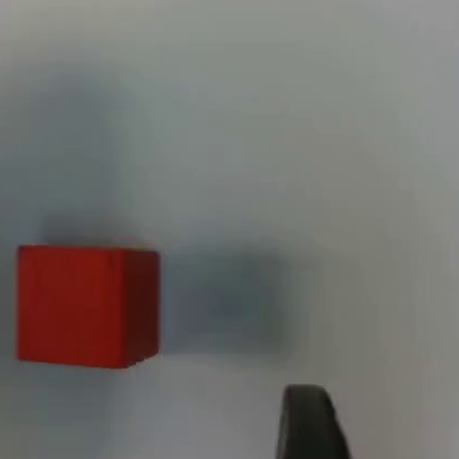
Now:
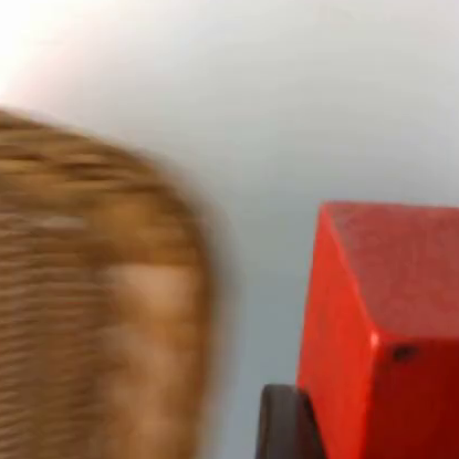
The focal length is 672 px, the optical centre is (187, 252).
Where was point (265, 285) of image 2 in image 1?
out of view
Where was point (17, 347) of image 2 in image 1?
out of view
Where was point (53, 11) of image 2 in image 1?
out of view
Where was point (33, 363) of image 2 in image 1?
out of view
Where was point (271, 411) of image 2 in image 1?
on the gripper
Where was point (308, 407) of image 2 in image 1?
on the gripper
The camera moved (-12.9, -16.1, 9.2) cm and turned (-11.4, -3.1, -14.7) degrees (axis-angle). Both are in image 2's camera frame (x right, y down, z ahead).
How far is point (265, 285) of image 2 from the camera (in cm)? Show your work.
Match in image 1: out of view, so can't triangulate
Estimated depth ≈ 25.3 cm
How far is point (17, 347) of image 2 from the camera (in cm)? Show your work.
Match in image 1: out of view, so can't triangulate
Estimated depth ≈ 27.4 cm
